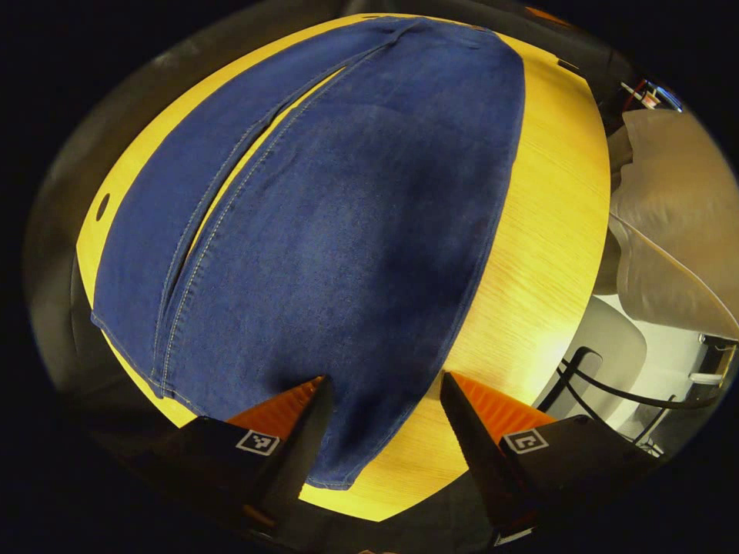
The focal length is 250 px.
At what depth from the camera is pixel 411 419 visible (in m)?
0.141

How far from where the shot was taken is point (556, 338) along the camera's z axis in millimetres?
135

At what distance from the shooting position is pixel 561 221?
0.142m

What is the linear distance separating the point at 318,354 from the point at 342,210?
0.342ft

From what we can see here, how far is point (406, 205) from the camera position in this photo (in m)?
0.148

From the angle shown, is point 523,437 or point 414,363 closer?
point 523,437

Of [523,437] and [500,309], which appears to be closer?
[523,437]

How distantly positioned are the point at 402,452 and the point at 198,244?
0.788 feet

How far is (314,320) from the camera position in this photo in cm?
14.7

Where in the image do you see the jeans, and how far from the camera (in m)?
(350, 231), 0.150 m

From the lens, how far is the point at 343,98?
162 millimetres

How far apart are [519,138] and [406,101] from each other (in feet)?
0.333

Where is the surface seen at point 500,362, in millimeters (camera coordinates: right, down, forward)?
(86, 64, 137)

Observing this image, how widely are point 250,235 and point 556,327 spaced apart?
0.230 m

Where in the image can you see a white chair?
(612, 346)

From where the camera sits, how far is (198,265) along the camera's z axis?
0.157 meters

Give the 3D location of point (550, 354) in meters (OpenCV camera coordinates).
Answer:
(0.129, 0.064, 0.135)

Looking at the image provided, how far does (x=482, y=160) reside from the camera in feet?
0.480
